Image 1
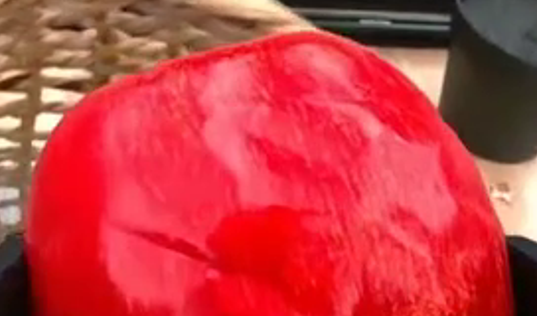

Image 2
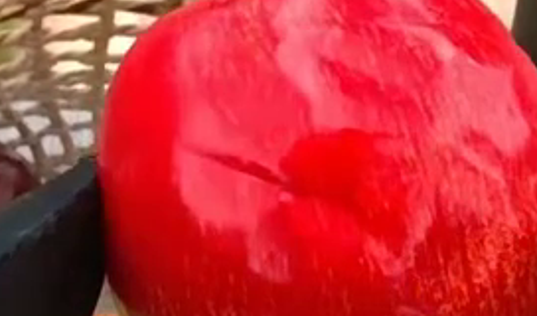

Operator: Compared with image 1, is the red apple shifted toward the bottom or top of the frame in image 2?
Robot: top
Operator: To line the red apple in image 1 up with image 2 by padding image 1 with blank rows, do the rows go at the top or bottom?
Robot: bottom
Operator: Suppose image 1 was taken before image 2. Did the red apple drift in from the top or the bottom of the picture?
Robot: the bottom
